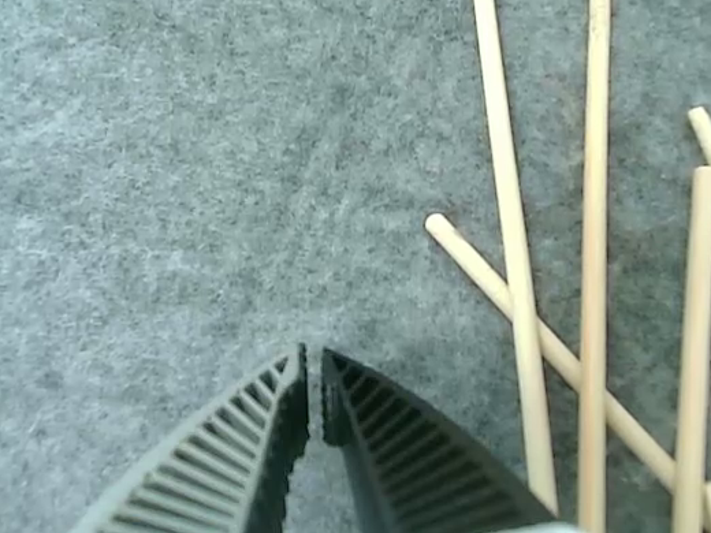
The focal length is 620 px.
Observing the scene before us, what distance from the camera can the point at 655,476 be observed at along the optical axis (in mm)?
146

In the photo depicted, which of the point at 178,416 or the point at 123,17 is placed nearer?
the point at 178,416

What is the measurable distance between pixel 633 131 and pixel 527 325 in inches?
2.57

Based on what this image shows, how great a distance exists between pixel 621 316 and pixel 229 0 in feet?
0.459

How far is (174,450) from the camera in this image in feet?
0.314

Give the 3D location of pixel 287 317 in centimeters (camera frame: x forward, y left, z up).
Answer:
(15.7, 1.7, -1.3)

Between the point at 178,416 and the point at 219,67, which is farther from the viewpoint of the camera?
the point at 219,67

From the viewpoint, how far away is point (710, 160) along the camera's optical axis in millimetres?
167

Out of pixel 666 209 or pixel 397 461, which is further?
pixel 666 209

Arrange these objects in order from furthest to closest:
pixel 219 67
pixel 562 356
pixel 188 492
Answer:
pixel 219 67 > pixel 562 356 > pixel 188 492

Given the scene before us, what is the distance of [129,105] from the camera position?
173mm

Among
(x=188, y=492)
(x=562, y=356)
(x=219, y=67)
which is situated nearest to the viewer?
(x=188, y=492)

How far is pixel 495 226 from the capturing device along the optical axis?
0.164 meters

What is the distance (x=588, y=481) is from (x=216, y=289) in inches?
3.95

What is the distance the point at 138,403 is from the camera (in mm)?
152

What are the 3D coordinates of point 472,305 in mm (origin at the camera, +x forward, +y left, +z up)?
(158, -30, -10)

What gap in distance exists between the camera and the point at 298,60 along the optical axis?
0.175m

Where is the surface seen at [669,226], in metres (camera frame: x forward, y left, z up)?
(0.164, -0.083, 0.011)

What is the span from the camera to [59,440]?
0.150 metres

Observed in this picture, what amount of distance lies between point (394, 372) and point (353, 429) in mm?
53

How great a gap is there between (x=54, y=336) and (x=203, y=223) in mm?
46

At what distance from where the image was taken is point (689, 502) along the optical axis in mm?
142

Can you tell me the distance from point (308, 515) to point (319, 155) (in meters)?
0.092
